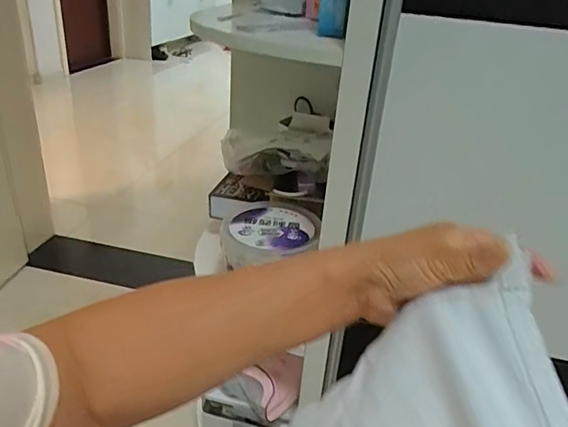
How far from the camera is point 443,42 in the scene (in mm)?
577

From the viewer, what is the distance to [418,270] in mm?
331

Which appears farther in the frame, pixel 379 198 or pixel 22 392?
pixel 379 198

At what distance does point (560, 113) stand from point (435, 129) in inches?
6.39

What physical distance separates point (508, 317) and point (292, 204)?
0.649 metres

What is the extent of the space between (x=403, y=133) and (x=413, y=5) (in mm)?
162

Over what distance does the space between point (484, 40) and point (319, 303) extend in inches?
16.48

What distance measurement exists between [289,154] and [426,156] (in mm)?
352

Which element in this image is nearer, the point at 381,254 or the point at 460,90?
the point at 381,254

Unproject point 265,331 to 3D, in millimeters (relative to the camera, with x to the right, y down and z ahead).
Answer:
(-13, 83, 342)

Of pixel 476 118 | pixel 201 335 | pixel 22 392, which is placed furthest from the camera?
pixel 476 118

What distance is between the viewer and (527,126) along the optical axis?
0.658 meters

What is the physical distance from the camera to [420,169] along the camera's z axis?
0.686m

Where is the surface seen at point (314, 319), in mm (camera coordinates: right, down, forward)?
(21, 76, 348)

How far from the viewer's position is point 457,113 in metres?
0.644

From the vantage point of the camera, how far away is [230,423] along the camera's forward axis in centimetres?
103.3

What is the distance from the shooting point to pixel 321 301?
34.6cm

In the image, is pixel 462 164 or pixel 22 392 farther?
pixel 462 164

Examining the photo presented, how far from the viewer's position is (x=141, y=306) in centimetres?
33.5

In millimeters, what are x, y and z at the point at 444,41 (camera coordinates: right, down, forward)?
(191, -203, 577)

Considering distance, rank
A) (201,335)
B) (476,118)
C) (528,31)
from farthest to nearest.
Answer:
(476,118), (528,31), (201,335)

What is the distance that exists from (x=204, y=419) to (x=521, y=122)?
2.814ft

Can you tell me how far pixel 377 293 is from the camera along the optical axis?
343mm
